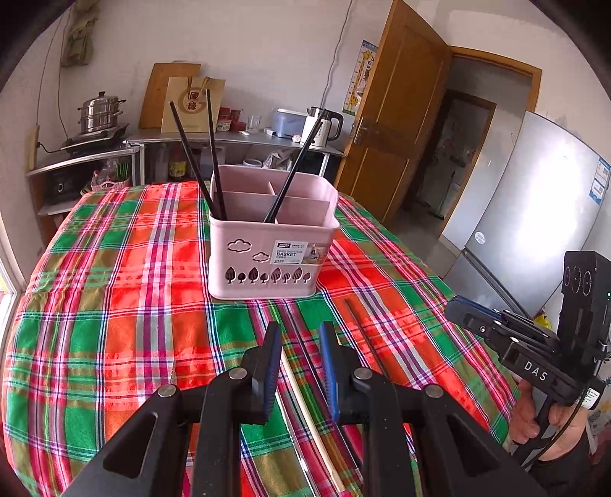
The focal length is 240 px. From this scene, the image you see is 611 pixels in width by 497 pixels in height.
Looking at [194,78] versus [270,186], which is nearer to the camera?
[270,186]

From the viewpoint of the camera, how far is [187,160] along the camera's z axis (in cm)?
120.4

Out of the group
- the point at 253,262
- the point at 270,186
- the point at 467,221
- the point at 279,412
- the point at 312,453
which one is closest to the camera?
the point at 312,453

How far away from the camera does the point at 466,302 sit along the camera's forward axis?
0.519 feet

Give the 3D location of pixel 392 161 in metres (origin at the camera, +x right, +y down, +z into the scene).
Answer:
(0.653, -0.773, 1.496)

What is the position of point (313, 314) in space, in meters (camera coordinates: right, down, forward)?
(0.014, 0.060, 0.298)

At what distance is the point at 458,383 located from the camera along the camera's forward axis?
250 mm

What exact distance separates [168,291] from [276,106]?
1520mm

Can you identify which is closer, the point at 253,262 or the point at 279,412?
the point at 279,412

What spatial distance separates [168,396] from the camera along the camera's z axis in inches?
2.42

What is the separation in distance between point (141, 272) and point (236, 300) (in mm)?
142

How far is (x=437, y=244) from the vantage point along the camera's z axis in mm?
2523

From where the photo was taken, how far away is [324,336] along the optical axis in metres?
0.11

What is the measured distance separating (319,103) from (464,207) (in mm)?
2080

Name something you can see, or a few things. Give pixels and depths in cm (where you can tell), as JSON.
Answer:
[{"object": "kettle", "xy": [325, 126]}, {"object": "steamer pot", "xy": [101, 113]}, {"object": "plaid tablecloth", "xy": [115, 306], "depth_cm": 21.4}, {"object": "wooden door", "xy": [393, 115], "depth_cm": 121.4}, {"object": "pink divided utensil basket", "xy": [273, 245], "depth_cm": 25.3}, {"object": "fridge", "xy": [535, 214]}]

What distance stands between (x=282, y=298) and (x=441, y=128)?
355.7 centimetres

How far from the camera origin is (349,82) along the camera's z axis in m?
1.33

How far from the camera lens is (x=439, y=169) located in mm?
3015
